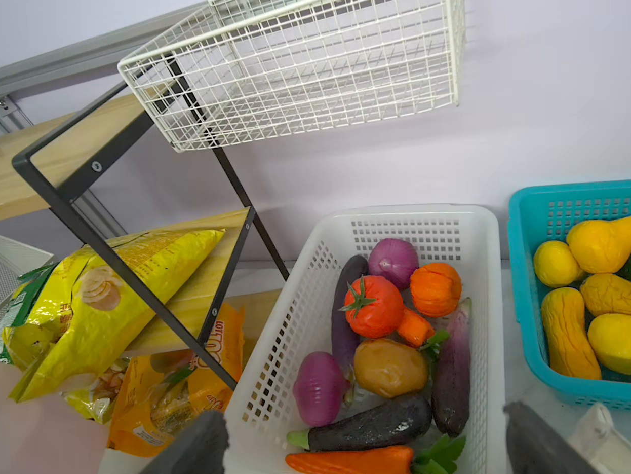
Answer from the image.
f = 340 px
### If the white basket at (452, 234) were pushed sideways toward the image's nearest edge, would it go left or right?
right

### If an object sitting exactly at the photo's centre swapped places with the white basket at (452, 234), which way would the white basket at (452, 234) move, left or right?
left

